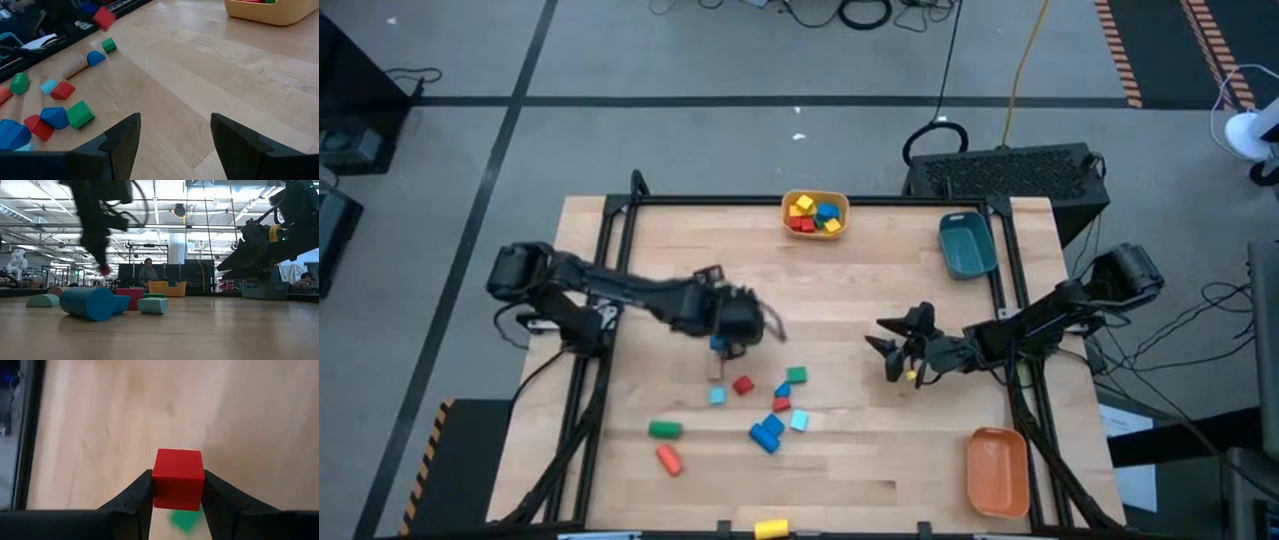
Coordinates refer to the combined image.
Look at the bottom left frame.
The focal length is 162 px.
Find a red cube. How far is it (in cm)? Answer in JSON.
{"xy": [178, 479], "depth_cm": 9.0}
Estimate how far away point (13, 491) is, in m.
0.310
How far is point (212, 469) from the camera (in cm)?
17.4
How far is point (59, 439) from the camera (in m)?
0.274
